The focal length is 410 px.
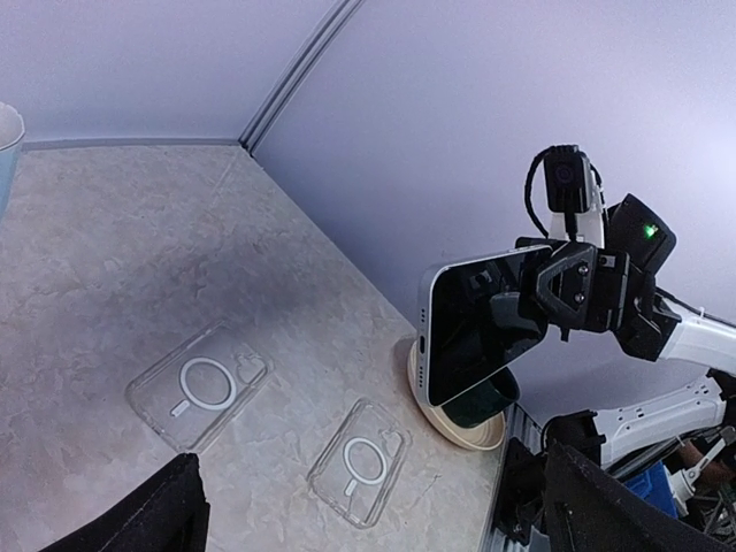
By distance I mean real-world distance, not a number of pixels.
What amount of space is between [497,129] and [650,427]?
52.5 centimetres

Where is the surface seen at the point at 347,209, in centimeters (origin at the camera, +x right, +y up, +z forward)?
(-4.1, 12.6, 76.3)

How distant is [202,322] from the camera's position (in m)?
0.387

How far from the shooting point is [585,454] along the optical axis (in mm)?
440

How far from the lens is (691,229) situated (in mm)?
515

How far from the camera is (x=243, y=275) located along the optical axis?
480 millimetres

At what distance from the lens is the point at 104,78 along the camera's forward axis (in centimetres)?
40.2

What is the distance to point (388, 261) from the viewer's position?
754 millimetres

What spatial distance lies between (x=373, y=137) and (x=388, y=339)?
364 mm

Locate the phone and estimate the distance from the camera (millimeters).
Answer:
(472, 328), 197 millimeters

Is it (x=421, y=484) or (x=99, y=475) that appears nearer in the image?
(x=99, y=475)

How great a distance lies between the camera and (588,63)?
523 millimetres

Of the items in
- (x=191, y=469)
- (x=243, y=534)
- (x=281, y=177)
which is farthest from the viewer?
(x=281, y=177)

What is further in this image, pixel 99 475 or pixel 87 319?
pixel 87 319

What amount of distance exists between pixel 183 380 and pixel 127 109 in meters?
0.409

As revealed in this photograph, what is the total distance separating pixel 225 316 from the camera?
41.5 cm

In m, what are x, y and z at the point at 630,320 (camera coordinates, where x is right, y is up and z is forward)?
(0.246, -0.041, 0.328)

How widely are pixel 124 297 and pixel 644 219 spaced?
19.39 inches
